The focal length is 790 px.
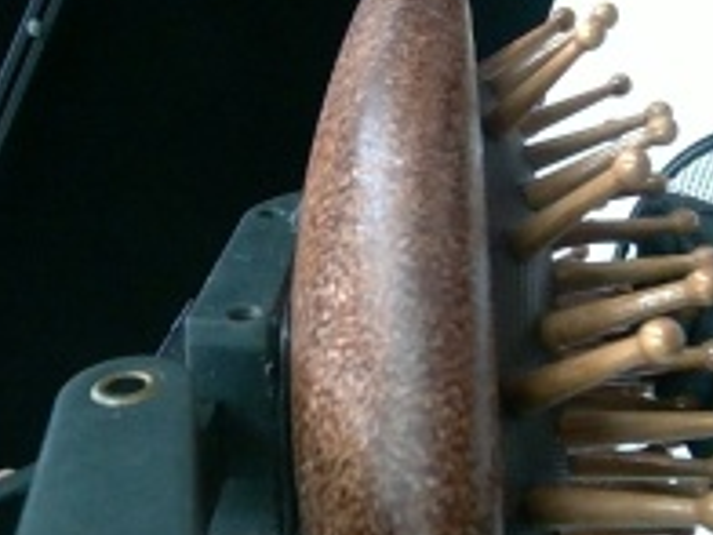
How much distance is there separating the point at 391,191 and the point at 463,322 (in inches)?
0.52

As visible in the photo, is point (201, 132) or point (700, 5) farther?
point (201, 132)

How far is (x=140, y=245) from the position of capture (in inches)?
48.92

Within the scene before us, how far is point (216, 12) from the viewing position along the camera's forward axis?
126.2 cm

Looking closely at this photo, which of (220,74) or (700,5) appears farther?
(220,74)

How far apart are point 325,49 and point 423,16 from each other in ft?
4.321

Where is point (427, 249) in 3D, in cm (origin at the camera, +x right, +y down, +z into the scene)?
(0.6, -0.2, 6.8)

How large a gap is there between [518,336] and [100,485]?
0.042 meters

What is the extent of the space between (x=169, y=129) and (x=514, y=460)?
1229 mm

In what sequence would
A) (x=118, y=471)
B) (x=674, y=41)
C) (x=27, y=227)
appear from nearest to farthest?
(x=118, y=471)
(x=674, y=41)
(x=27, y=227)

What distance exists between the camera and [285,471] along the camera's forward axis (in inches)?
3.19

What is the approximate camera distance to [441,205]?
0.069 m

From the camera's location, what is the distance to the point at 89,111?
3.908ft

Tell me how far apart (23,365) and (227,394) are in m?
1.205

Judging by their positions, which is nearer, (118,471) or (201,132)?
(118,471)

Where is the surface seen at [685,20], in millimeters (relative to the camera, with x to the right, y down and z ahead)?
(190, -143, 434)

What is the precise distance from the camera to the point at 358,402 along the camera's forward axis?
6.5cm

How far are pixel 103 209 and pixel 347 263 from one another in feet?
3.960

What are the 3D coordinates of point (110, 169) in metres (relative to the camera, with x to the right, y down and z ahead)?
(-0.368, -0.150, 1.213)

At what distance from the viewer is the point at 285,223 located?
0.357 ft

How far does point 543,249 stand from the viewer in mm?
90

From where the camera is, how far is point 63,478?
64mm

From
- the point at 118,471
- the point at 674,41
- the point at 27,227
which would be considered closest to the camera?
the point at 118,471
